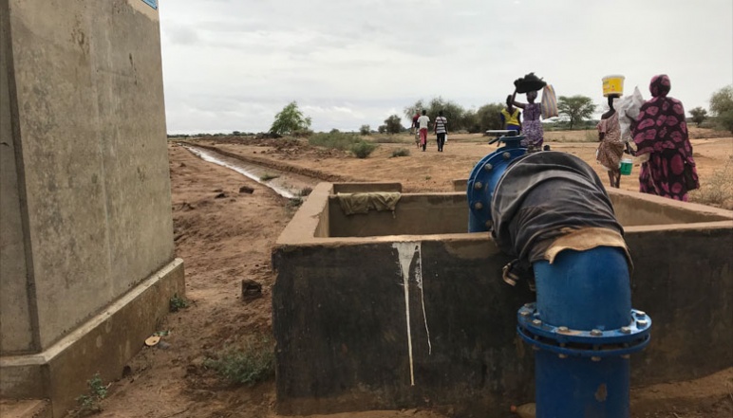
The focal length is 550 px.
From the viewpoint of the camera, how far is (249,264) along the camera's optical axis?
7.11m

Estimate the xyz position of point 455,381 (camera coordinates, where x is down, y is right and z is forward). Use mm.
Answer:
(959, 493, 3041)

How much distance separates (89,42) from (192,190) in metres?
11.8

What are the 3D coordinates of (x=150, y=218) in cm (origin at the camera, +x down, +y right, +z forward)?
(8, -183, 463)

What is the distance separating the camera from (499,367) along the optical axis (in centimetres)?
305

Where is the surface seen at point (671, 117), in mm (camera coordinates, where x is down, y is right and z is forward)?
(-960, 3182, 5711)

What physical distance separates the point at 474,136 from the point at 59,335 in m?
38.1

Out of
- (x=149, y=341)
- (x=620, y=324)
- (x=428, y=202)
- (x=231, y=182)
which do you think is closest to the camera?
(x=620, y=324)

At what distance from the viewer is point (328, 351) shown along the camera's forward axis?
299cm

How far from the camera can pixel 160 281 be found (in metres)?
4.70

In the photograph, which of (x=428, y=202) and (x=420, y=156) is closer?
(x=428, y=202)

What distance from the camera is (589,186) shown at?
244 centimetres

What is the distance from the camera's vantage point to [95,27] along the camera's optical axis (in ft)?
12.1

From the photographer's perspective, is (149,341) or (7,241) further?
(149,341)

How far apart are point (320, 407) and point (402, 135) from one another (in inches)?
1971

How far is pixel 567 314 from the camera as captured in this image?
2.15m

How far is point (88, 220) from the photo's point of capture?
353 cm

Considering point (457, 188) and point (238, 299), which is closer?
point (238, 299)

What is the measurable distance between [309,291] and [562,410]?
4.53 ft

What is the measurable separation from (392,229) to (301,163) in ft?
57.3

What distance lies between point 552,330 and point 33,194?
272cm

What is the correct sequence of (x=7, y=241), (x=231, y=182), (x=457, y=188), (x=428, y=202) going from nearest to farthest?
(x=7, y=241)
(x=428, y=202)
(x=457, y=188)
(x=231, y=182)

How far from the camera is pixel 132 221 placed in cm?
423
